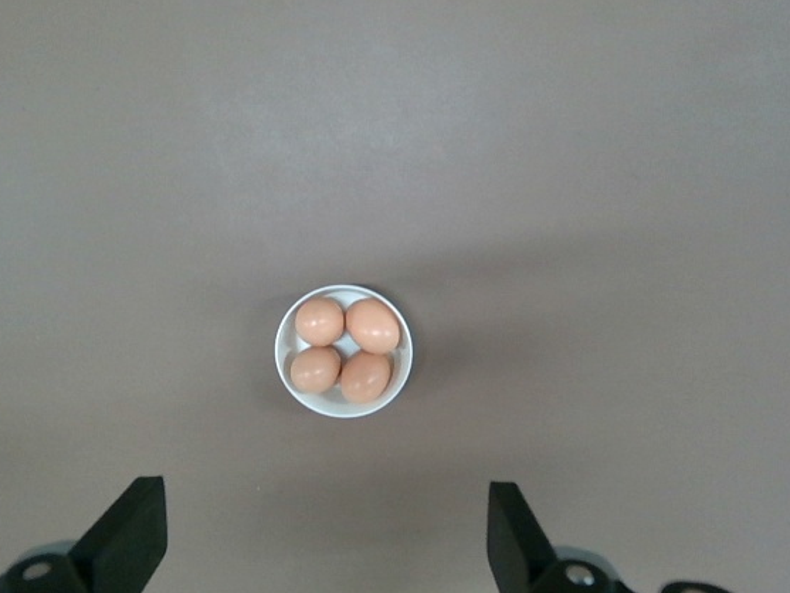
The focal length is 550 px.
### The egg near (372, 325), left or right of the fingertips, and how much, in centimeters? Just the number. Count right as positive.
1.7

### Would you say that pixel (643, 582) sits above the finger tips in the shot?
no

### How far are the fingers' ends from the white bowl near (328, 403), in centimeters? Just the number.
33.1

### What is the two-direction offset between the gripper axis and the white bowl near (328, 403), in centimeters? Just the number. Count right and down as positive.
-2.2, 7.8

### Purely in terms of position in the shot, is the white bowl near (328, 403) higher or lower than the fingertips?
higher

